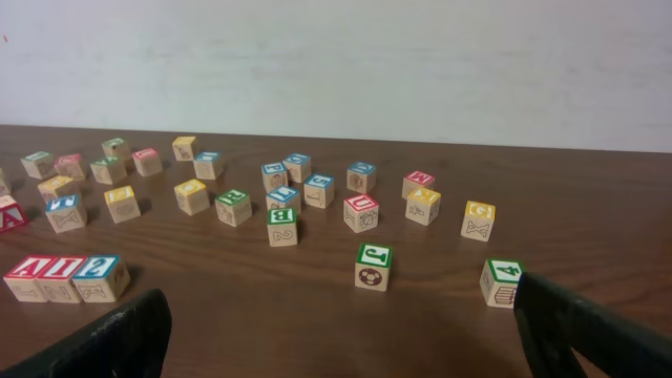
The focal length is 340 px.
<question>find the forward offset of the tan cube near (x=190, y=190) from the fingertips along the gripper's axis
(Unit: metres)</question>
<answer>I'd say 0.303 metres.</answer>
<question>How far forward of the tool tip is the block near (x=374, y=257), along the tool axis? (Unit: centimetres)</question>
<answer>18.6 centimetres in the pointing direction.</answer>
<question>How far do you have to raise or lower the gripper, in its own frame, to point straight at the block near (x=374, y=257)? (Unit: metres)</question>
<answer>For the arm to point straight at the block near (x=374, y=257), its up/down shift in the gripper's frame is 0.117 metres down.</answer>
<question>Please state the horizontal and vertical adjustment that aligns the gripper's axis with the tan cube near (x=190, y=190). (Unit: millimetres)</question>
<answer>The gripper should go 176 millimetres left and 105 millimetres down.</answer>
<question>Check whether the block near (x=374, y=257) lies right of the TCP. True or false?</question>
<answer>true</answer>
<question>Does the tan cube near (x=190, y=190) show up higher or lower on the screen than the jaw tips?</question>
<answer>In the photo, the tan cube near (x=190, y=190) appears higher than the jaw tips.</answer>
